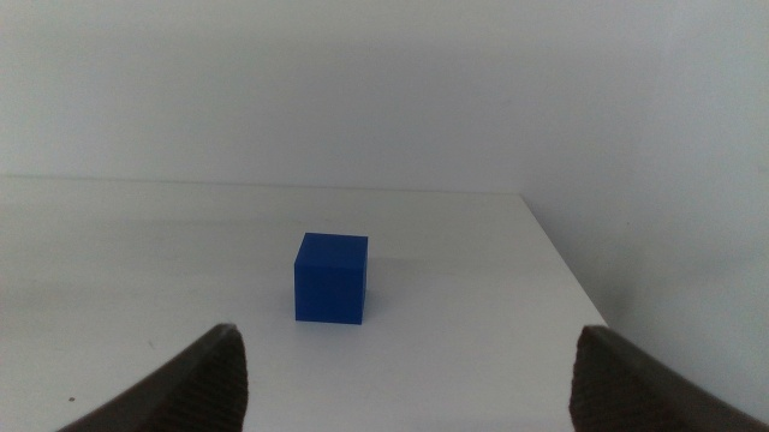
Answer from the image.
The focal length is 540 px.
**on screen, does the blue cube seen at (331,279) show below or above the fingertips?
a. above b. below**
a. above

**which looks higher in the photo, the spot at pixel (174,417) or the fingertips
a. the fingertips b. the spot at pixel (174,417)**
a. the fingertips

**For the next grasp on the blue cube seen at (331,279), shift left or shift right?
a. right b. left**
b. left

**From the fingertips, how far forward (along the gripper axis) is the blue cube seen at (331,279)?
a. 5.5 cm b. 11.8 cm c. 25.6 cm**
c. 25.6 cm

